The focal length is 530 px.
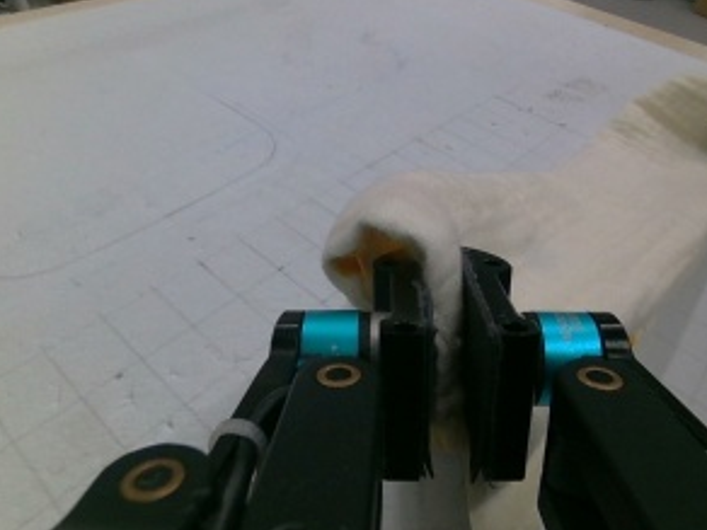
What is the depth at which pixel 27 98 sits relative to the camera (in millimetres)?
288

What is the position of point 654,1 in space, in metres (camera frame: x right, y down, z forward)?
(1.574, -1.378, 2.641)

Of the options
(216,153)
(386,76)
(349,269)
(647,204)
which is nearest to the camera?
(349,269)

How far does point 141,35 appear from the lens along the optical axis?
1.159 ft

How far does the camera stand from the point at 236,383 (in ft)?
0.56

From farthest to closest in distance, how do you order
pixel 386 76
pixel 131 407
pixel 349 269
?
1. pixel 386 76
2. pixel 131 407
3. pixel 349 269

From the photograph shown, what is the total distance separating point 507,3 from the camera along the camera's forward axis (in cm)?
45.5

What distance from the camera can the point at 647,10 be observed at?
2533mm

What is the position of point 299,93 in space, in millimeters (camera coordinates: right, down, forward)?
(-31, -100, 310)

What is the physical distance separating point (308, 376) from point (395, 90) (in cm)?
27.8

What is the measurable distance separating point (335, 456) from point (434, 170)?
220mm

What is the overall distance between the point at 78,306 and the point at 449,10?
1.221 ft

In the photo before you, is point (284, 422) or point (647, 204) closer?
point (284, 422)

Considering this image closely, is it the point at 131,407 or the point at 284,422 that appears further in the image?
the point at 131,407

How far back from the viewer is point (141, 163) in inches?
9.92

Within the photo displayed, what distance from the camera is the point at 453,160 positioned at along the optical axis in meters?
0.27

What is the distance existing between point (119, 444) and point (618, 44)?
0.44 metres

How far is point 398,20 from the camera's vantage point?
1.331 ft

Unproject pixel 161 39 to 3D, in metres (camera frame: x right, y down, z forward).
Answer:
(-0.125, -0.147, 0.351)

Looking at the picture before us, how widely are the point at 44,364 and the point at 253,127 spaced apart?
15.8cm

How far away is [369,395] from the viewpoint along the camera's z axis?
67mm

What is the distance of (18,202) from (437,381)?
21.0cm

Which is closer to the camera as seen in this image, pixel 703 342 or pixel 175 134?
pixel 703 342
